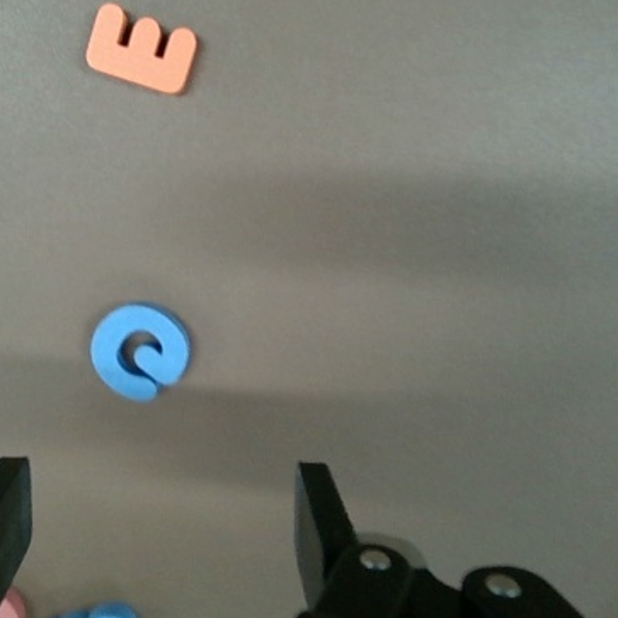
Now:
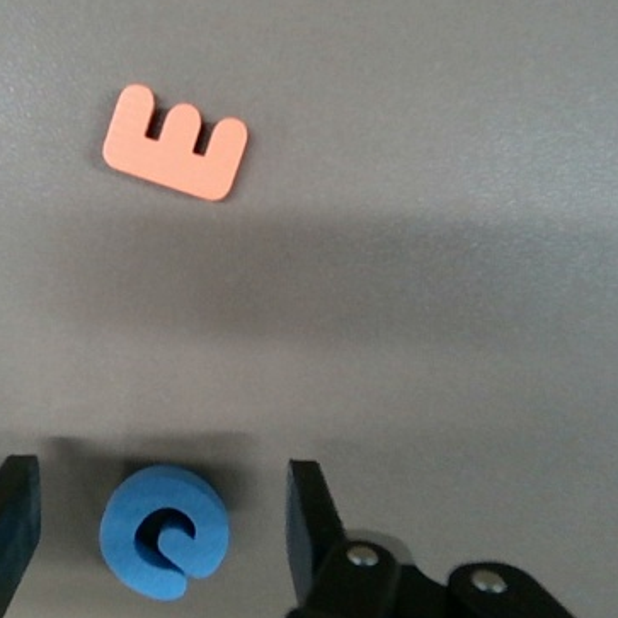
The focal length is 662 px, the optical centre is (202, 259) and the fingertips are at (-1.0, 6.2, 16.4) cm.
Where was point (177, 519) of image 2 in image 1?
[148, 338]
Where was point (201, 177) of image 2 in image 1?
[161, 75]
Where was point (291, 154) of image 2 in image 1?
[234, 56]
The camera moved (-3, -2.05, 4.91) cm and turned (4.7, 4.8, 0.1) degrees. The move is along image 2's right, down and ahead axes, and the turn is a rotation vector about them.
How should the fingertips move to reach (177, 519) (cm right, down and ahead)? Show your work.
Match in image 1: (148, 338)
Lens distortion: small
With the camera's turn undone = (148, 338) rotated by (-4.7, -4.8, -0.1) degrees = (91, 395)
Shift in y = 395 - 519 = -124 px
Pixels from centre = 395 - 259 = 136 px
Depth = (focal length * move down - pixels from centre * move ahead) / shift = (662 * (-2.05) - 136 * 4.91) / (-124) = (-1357.1 - 667.76) / (-124) = -2024.86 / (-124) = 16.3 cm
Right of the camera = (x - centre x) * depth / focal length = (177 - 202) * 16.3 / 662 = -0.6 cm
Down from the camera = (y - centre y) * depth / focal length = (519 - 259) * 16.3 / 662 = 6.4 cm
From the fingertips = (right, down, depth) - fingertips = (-0.6, 6.4, 16.3) - (-1.0, 6.2, 16.4) = (0.4, 0.2, -0.1) cm
If I closed now, would that point be between the fingertips? yes
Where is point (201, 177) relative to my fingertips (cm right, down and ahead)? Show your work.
Match in image 1: (161, 75)
Lens distortion: small
With the camera's turn undone = (161, 75) rotated by (-4.7, -4.8, -0.1) degrees = (106, 131)
Shift in x = 106 - 201 = -95 px
Pixels from centre = 106 - 202 = -96 px
Depth = (focal length * move right - pixels from centre * move ahead) / shift = (662 * (-3) - (-96) * 4.91) / (-95) = (-1986 - (-471.36)) / (-95) = -1514.64 / (-95) = 15.9 cm
Right of the camera = (x - centre x) * depth / focal length = (201 - 202) * 15.9 / 662 = 0.0 cm
Down from the camera = (y - centre y) * depth / focal length = (177 - 259) * 15.9 / 662 = -2.0 cm
From the fingertips = (right, down, depth) - fingertips = (0.0, -2.0, 15.9) - (-1.0, 6.2, 16.4) = (1.0, -8.2, -0.5) cm
If I closed now, would that point be between the fingertips? no
